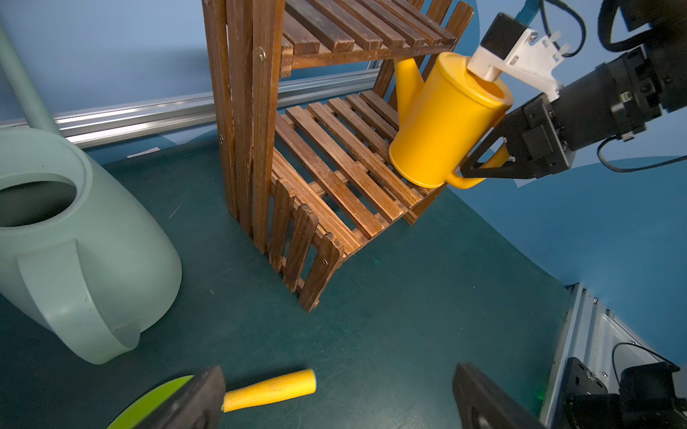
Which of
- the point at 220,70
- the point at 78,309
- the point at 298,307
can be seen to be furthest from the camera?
the point at 298,307

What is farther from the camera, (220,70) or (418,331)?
(418,331)

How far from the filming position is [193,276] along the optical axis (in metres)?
0.31

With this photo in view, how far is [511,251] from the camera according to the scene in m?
0.54

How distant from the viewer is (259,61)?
6.73 inches

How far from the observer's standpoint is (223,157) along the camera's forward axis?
11.76 inches

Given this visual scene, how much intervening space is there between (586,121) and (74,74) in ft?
1.80

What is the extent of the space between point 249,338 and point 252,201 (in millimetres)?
161

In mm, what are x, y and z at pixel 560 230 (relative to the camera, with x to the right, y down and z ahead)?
(477, 13, 519)

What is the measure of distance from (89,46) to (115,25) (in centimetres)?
3.8

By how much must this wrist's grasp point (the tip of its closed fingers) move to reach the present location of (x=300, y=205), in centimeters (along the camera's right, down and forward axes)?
(-3.8, -6.7, 13.6)

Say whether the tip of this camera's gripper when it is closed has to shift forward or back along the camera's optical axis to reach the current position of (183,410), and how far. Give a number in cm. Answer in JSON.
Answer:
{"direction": "back", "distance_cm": 2.6}

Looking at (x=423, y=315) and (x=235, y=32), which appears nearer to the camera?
(x=235, y=32)

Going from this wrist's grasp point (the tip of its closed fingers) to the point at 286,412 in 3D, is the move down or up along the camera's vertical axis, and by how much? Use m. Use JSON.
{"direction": "down", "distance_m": 0.149}

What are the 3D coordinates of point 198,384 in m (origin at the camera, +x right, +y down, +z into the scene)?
(-0.046, 0.049, 0.078)

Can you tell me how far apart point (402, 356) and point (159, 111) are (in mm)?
492

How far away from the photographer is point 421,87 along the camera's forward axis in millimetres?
293

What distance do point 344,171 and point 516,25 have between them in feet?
0.65

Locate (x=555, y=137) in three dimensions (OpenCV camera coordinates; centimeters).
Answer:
(19.0, -7.1, 21.1)

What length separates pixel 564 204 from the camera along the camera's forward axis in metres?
0.50

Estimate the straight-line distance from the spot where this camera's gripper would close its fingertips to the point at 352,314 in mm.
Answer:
268

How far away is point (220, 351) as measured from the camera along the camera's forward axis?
281 millimetres

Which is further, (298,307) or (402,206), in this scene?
(298,307)

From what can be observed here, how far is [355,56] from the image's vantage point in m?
0.21

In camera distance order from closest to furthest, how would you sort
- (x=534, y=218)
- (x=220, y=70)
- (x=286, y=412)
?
1. (x=220, y=70)
2. (x=286, y=412)
3. (x=534, y=218)

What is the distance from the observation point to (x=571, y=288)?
0.55m

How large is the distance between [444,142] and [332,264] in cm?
18.6
